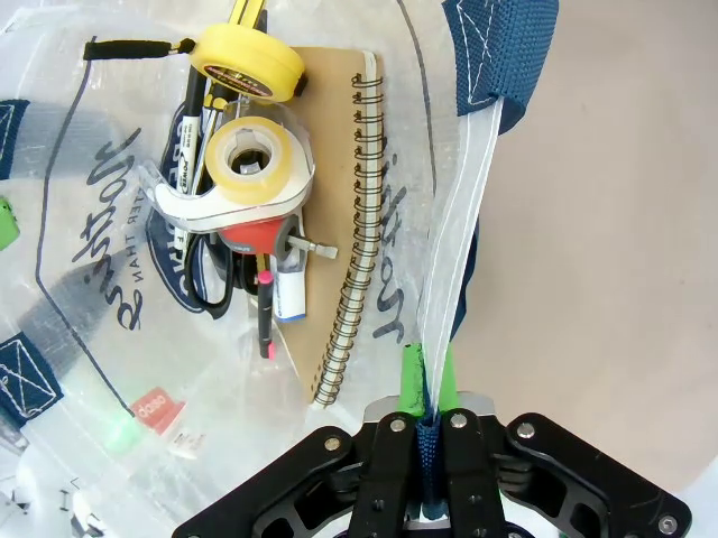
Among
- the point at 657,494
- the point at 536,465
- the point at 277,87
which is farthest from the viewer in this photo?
the point at 277,87

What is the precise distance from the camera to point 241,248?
0.176m

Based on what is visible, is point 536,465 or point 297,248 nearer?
point 536,465

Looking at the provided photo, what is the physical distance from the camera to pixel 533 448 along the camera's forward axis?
85 mm

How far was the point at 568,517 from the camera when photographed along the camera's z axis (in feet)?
0.255

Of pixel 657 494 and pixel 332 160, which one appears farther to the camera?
pixel 332 160

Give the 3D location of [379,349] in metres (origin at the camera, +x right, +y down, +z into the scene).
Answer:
(0.011, 0.028, 0.164)

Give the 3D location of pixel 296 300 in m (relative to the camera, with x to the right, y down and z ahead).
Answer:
(-0.028, 0.010, 0.199)

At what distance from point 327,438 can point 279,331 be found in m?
0.147

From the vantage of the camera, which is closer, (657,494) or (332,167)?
(657,494)

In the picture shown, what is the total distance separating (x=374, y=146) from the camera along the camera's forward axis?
135mm

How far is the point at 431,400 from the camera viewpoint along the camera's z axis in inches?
4.35

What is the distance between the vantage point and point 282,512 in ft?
0.260

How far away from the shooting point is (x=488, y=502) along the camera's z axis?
0.228ft

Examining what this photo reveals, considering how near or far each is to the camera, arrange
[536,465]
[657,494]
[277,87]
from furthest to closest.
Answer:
[277,87]
[536,465]
[657,494]

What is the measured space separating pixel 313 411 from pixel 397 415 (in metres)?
0.111

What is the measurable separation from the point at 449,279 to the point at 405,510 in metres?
0.059

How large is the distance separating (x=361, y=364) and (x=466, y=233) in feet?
0.304

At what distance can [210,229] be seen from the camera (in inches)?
6.56

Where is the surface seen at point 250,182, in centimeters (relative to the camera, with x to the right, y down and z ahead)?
(-4.2, -4.0, 16.0)

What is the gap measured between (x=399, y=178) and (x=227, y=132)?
7.5cm

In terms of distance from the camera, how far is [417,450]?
0.098 meters
